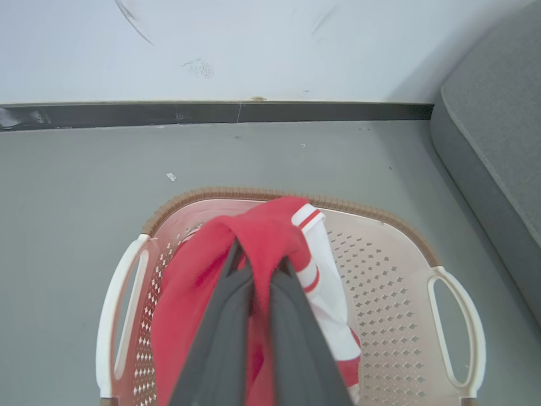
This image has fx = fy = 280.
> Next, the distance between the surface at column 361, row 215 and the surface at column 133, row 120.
382 millimeters
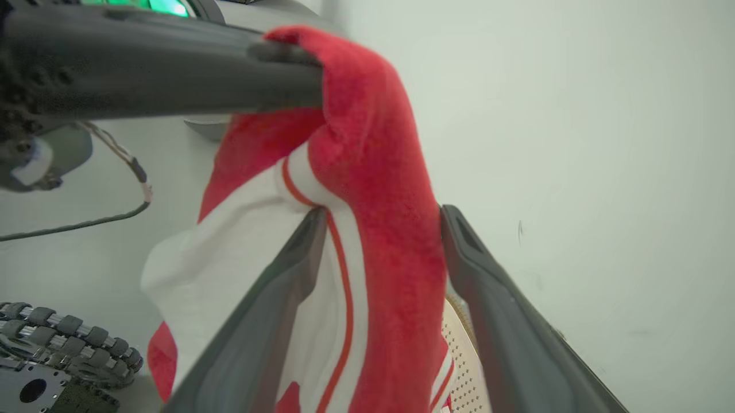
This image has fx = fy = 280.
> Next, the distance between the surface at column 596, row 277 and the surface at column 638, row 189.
166 millimeters
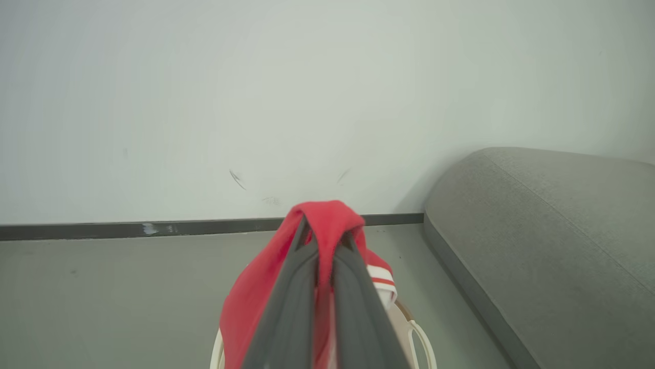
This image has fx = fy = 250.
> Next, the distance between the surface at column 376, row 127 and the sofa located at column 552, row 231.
377 millimeters
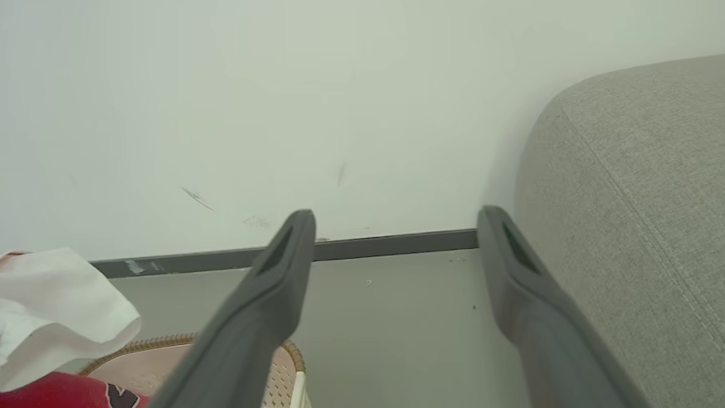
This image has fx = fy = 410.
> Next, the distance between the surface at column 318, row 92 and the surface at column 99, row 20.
288 millimeters
